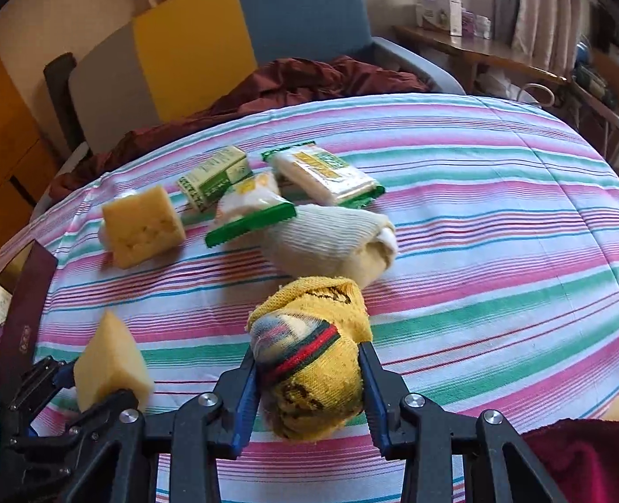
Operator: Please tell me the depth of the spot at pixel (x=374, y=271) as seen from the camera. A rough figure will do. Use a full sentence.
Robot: Looking through the camera, the spot at pixel (x=374, y=271) is about 15 cm away.
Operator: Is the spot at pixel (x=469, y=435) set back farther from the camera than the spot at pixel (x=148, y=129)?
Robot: no
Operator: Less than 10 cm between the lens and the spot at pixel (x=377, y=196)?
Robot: no
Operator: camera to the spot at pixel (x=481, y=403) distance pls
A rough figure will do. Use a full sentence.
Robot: The z-distance from the camera to the spot at pixel (x=481, y=403) is 11 cm.
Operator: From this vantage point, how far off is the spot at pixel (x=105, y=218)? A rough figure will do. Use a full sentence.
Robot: In camera coordinates, the spot at pixel (x=105, y=218) has a depth of 19 cm.
